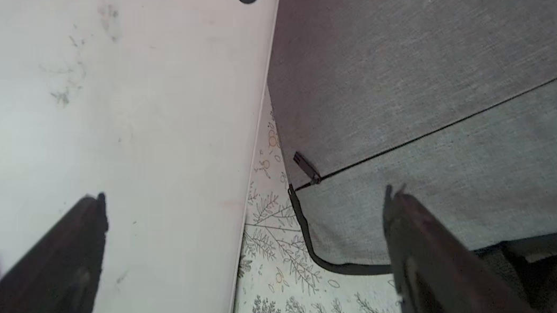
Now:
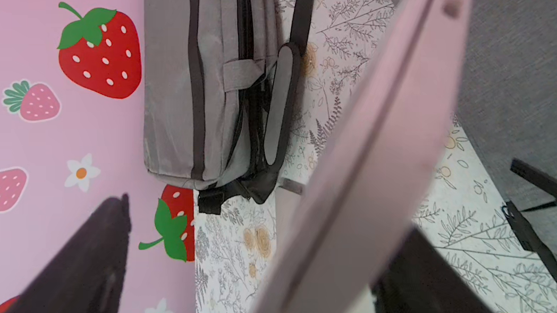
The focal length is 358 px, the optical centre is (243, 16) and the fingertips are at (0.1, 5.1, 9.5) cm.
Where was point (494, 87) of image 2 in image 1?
[295, 97]
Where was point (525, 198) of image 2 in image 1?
[297, 180]
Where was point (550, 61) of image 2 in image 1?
[325, 82]
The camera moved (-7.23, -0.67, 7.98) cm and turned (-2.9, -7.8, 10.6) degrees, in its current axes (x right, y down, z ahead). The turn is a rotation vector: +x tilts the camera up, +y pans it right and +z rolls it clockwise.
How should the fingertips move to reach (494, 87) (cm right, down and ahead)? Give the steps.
Same point in image 1: (295, 97)
Lens distortion: small
Without the rotation = (295, 97) rotated by (2.9, 7.8, -10.6) degrees = (358, 65)
Parallax in x = 358 − 494 = -136 px
Pixels from centre = 358 − 243 = 115 px
Depth = (focal length × move right − pixels from centre × move ahead) ÷ parallax = (358 × (-7.23) − 115 × 7.98) ÷ (-136) = (-2588.34 − 917.7) ÷ (-136) = -3506.04 ÷ (-136) = 25.8 cm
Right of the camera ≈ 18.1 cm
Down from the camera ≈ 4.8 cm
From the fingertips = (right, down, depth) − fingertips = (18.1, 4.8, 25.8) − (0.1, 5.1, 9.5) = (18.0, -0.3, 16.3) cm
If I closed now, would that point be between the fingertips? no
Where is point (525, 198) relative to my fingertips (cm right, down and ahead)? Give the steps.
Same point in image 1: (297, 180)
Lens distortion: small
Without the rotation = (297, 180) rotated by (2.9, 7.8, -10.6) degrees = (375, 147)
Parallax in x = 375 − 525 = -150 px
Pixels from centre = 375 − 243 = 132 px
Depth = (focal length × move right − pixels from centre × move ahead) ÷ parallax = (358 × (-7.23) − 132 × 7.98) ÷ (-150) = (-2588.34 − 1053.36) ÷ (-150) = -3641.7 ÷ (-150) = 24.3 cm
Right of the camera ≈ 19.2 cm
Down from the camera ≈ 11.5 cm
From the fingertips = (right, down, depth) − fingertips = (19.2, 11.5, 24.3) − (0.1, 5.1, 9.5) = (19.1, 6.4, 14.8) cm
If I closed now, would that point be between the fingertips? no
